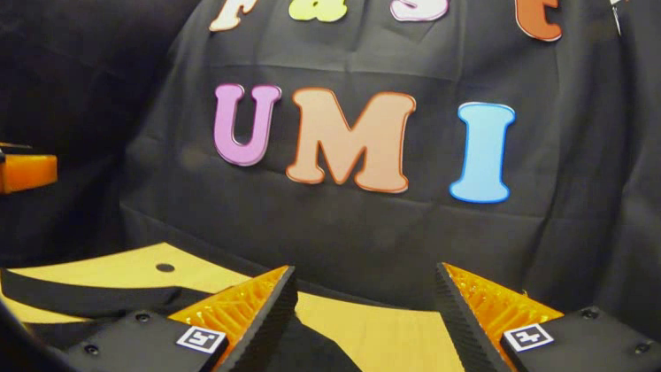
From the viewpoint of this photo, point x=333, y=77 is 836 millimetres away.
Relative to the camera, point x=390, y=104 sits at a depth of 771 millimetres.
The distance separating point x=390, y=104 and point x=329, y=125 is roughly 190 millimetres.
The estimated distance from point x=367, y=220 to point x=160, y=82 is 1096 millimetres.
